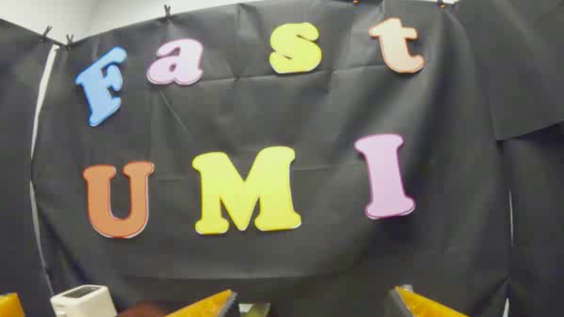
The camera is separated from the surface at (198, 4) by 1.219 metres.
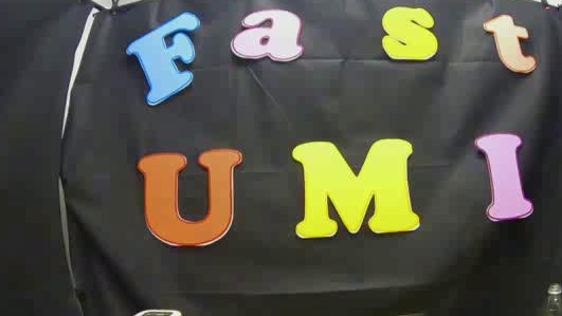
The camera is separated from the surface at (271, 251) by 0.912 metres.
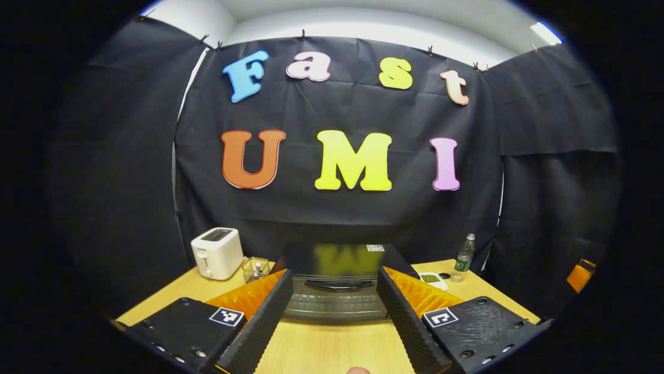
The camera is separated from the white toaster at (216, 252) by 0.515 metres.
